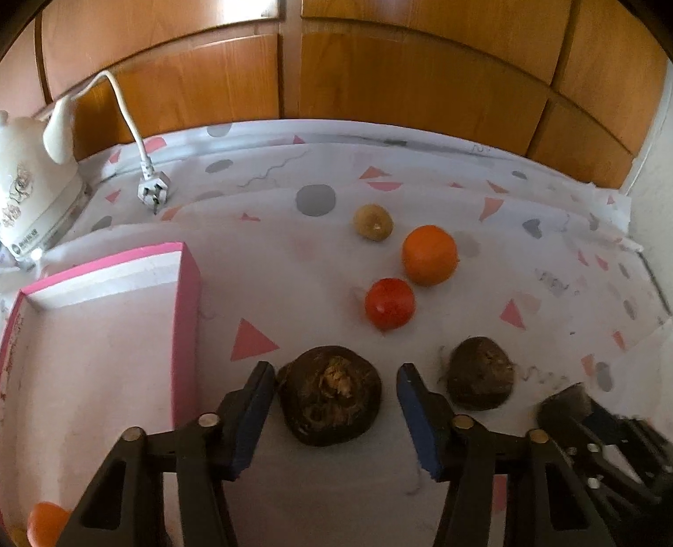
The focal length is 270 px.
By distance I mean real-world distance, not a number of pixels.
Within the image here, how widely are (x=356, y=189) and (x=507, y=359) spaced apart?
16.0 cm

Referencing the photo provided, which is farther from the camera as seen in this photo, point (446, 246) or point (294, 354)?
point (446, 246)

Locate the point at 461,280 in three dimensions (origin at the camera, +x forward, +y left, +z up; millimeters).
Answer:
(184, -92, -4)

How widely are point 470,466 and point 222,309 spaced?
144mm

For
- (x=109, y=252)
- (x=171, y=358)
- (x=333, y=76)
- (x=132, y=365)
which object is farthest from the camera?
(x=333, y=76)

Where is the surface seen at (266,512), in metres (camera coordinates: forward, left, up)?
(0.081, 0.031, -0.104)

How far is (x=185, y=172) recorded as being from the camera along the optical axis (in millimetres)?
251

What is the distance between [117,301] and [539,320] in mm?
310

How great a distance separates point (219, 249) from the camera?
17.4cm

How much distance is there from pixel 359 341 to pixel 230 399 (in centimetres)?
8.0

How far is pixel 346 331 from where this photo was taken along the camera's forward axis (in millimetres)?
148

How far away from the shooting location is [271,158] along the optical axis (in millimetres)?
263

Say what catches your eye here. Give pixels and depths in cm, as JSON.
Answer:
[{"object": "large dark fruit", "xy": [330, 397], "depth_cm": 10.1}, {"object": "bench", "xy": [319, 509], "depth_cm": 8.5}]

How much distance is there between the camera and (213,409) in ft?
0.361

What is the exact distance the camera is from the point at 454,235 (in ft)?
0.700

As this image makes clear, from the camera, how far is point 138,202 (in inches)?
8.53

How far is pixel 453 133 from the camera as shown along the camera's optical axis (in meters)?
0.321

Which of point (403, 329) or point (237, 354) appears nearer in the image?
point (237, 354)
